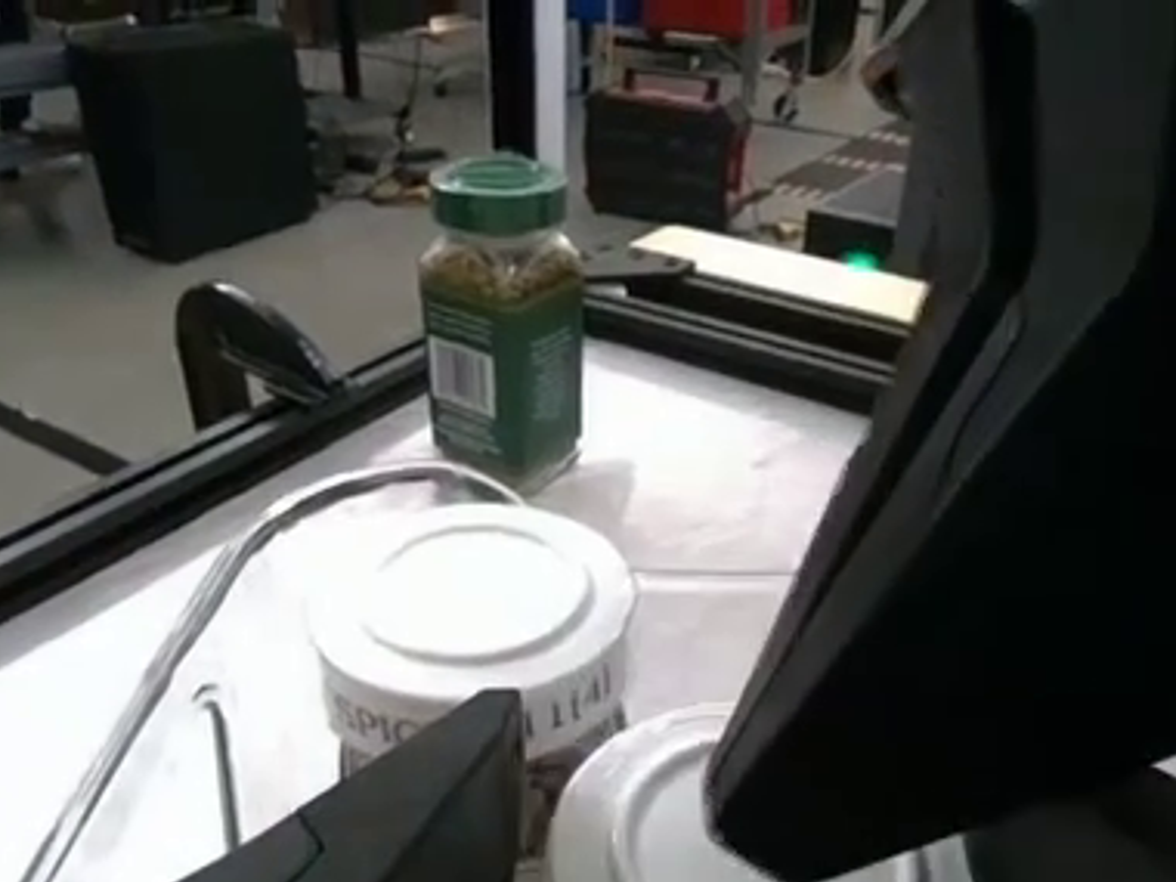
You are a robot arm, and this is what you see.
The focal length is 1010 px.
<question>Would a finger opening of 9.9 cm be wide enough for the green-lid jar located at column 502, row 261? Yes or no?</question>
<answer>Yes.</answer>
<question>If a person carried the white-lidded spice jar located at column 481, row 601 to the green-lid jar located at column 502, row 261, would they be moving it farther from the camera or closer to the camera?</question>
<answer>farther</answer>
<question>To bring the green-lid jar located at column 502, row 261 over to the white-lidded spice jar located at column 481, row 601, does the robot need to move it down or up in the image?</question>
<answer>down</answer>
